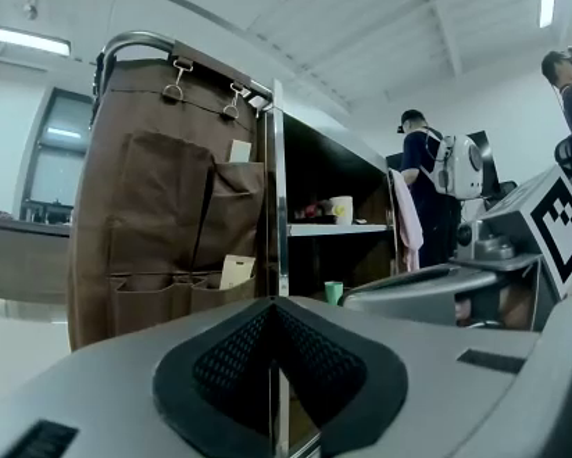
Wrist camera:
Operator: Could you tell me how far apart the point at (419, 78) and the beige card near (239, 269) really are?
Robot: ~4.088 meters.
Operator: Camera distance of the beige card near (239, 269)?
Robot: ~0.324 meters.
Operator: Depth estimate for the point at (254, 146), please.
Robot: ~0.392 meters.
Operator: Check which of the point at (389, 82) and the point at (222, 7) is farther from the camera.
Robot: The point at (389, 82).
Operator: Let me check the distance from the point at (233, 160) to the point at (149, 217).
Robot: ~0.137 meters.
